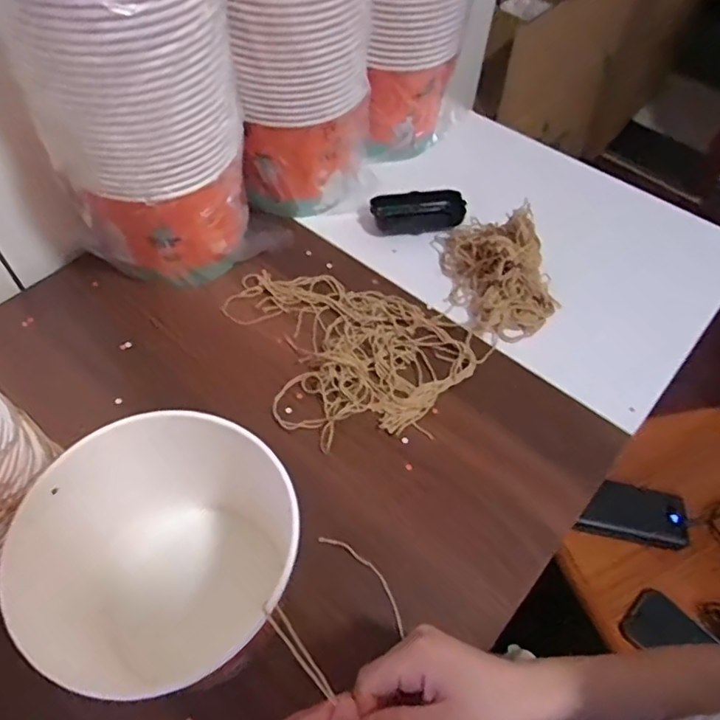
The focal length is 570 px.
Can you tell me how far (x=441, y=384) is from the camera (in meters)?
0.554

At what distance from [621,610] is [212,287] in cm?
64.4

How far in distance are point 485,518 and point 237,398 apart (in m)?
0.249

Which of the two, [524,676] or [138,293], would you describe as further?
[138,293]

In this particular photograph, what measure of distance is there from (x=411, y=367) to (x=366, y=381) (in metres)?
0.051

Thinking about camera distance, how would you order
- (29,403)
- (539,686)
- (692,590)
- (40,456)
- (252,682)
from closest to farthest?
(539,686), (252,682), (40,456), (29,403), (692,590)

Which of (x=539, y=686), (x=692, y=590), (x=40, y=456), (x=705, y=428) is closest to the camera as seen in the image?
(x=539, y=686)

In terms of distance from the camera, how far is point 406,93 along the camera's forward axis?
0.690 m

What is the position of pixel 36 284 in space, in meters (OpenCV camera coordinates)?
(-0.358, -0.084, 0.636)

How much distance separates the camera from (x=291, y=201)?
679mm

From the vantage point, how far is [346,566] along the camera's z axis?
1.496 feet

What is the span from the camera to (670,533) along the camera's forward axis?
2.574ft

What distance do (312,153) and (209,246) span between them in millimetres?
155

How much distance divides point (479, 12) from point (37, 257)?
0.857m

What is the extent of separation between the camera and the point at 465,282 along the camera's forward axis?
643mm

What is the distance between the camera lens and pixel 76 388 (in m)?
0.549

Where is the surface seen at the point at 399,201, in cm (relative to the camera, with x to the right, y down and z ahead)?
(4.8, -19.1, 69.1)

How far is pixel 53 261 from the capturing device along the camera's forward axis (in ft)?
2.113

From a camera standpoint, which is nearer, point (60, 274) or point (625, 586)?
point (60, 274)

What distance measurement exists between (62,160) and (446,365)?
390 millimetres

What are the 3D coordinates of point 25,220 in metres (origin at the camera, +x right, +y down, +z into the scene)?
(-0.346, -0.144, 0.593)

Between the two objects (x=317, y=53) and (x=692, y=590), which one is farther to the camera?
(x=692, y=590)

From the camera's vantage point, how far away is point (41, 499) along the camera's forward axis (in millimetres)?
356
